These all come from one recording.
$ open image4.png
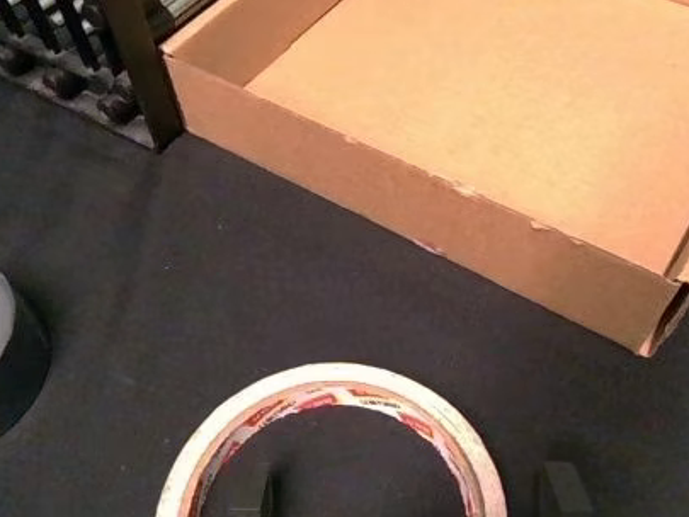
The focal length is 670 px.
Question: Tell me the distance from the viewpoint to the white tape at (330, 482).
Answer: Around 18.9 cm.

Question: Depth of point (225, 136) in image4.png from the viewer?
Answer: Around 26.5 cm.

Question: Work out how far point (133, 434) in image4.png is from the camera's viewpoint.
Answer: Around 20.2 cm.

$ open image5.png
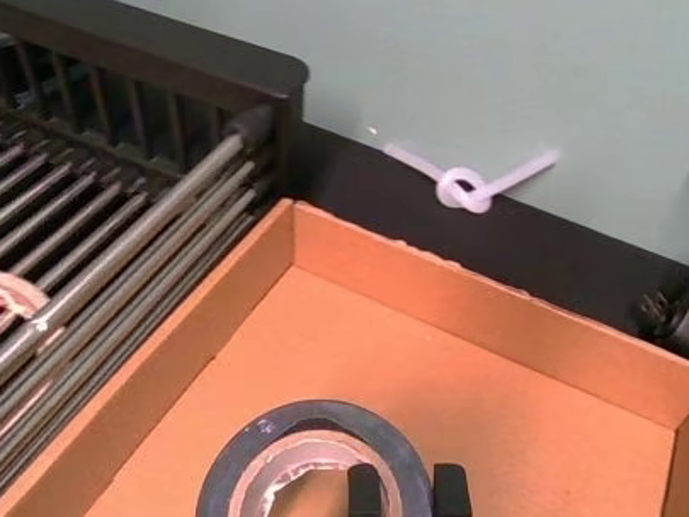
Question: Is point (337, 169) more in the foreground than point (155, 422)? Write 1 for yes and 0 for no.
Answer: 0

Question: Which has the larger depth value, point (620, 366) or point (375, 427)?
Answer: Point (620, 366).

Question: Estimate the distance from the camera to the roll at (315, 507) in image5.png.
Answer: Around 24.2 cm.

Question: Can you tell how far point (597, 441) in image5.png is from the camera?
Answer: Around 26.6 cm.

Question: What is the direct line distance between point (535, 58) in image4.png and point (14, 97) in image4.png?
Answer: Around 23.0 cm.

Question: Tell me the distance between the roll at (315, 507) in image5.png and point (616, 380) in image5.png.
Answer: Around 13.3 cm.

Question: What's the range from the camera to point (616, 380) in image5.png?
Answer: Around 27.0 cm.

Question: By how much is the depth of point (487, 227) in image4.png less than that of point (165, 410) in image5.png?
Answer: 5.8 cm.

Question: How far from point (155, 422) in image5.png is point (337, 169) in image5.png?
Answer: Around 18.3 cm.

